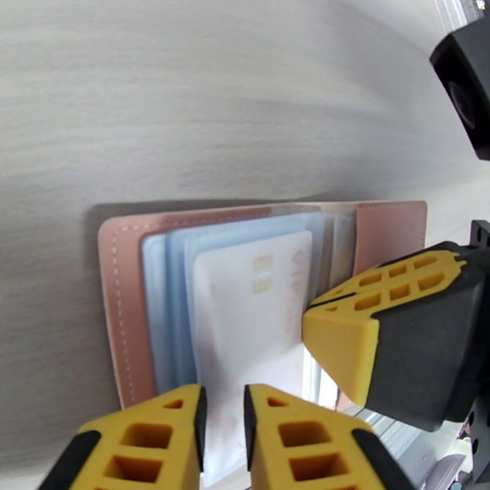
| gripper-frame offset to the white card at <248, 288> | 0.8 cm to the right, then 2.3 cm up, then 2.7 cm forward |
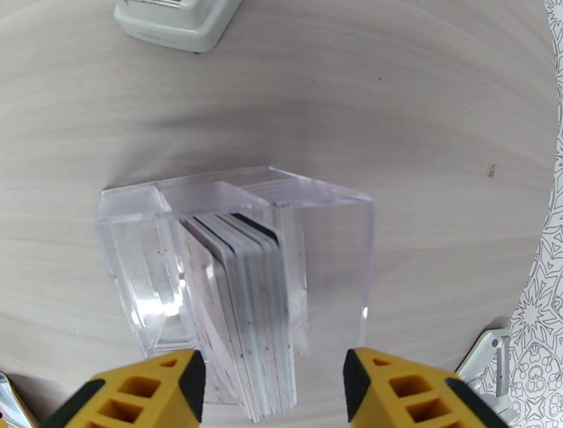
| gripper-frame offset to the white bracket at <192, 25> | 3.7 cm to the left, then 10.9 cm up, then 6.0 cm forward |
